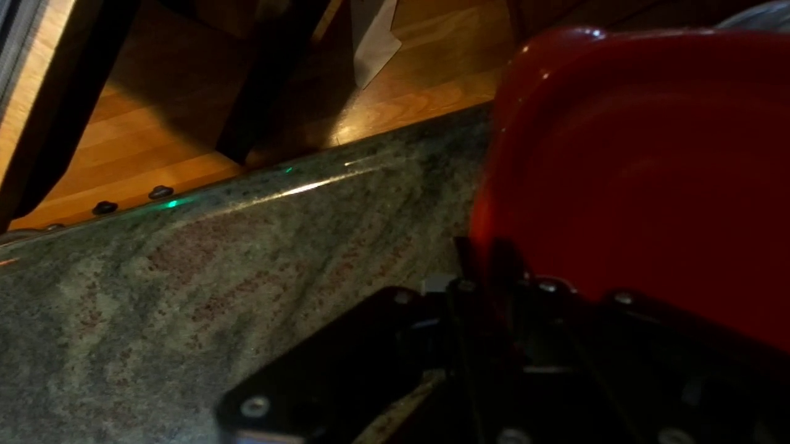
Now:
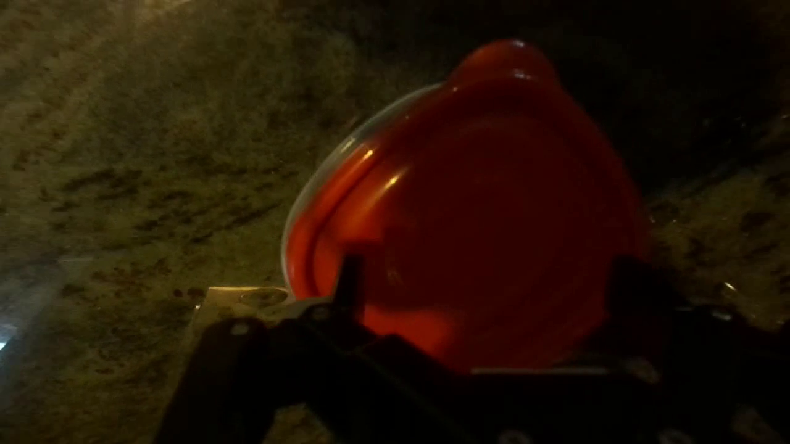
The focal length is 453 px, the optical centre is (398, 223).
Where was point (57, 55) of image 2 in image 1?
[368, 285]
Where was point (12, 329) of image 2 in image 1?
out of view
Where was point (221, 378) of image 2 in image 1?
on the gripper
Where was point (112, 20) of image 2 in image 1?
[409, 244]
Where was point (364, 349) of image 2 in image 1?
on the gripper
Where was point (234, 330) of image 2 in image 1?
on the gripper
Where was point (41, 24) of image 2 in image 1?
[356, 264]
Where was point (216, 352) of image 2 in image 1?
on the gripper
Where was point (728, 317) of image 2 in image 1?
on the gripper
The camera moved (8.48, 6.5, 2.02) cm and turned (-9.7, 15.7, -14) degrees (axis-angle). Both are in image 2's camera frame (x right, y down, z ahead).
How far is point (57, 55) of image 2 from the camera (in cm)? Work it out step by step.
In image 1: (368, 285)
Lens distortion: small
Corrected for the turn = (368, 285) rotated by (9.7, -15.7, 14) degrees = (234, 184)
Parallax in x = 234 - 57 = 177 px
Pixels from centre = 234 - 398 = -164 px
Depth = (focal length · move right - pixels from centre · move ahead) / parallax = (453 · 8.48 - (-164) · 2.02) / 177 = (3841.44 - (-331.28)) / 177 = 4172.72 / 177 = 23.6 cm
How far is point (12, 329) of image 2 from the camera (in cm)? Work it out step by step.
In image 1: out of view, so can't triangulate
Estimated depth ≈ 29.4 cm
